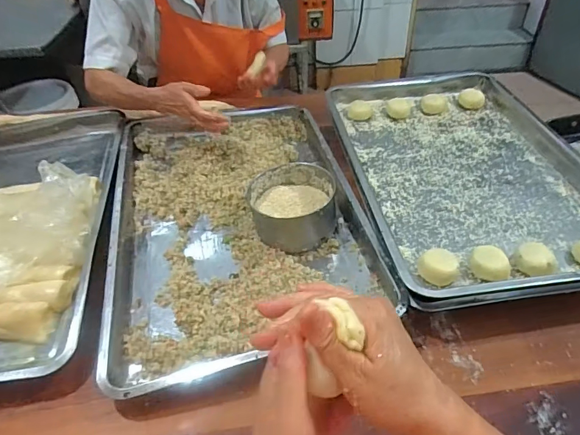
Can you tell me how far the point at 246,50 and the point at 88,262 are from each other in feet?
2.132

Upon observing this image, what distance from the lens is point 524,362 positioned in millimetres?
544

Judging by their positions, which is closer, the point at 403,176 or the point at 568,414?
the point at 568,414

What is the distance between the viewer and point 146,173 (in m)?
0.825

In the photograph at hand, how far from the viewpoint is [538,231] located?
2.128ft

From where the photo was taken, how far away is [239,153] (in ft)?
2.759

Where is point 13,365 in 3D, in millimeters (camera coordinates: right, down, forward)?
(-367, 196, 581)

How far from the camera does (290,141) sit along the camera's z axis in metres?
0.909

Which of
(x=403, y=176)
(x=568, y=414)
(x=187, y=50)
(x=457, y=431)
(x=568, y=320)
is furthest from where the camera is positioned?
(x=187, y=50)

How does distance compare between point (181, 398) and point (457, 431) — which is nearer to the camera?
point (457, 431)

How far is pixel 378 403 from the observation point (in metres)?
0.271

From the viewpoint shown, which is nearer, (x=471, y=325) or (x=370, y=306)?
(x=370, y=306)

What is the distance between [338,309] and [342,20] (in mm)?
2126

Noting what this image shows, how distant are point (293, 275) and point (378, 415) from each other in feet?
1.202

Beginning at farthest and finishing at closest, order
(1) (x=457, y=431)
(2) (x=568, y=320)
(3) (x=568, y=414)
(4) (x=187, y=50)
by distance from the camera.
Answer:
(4) (x=187, y=50) → (2) (x=568, y=320) → (3) (x=568, y=414) → (1) (x=457, y=431)

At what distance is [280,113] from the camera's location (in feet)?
3.124

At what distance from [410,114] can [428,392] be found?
2.434 feet

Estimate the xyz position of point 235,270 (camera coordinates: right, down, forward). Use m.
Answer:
(-0.083, 0.082, 0.659)

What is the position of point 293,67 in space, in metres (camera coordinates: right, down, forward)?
(0.019, -0.809, 2.277)

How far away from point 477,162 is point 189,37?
27.92 inches

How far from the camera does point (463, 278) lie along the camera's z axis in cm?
59.5

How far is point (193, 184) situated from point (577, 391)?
658 millimetres

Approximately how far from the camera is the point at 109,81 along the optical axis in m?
0.885
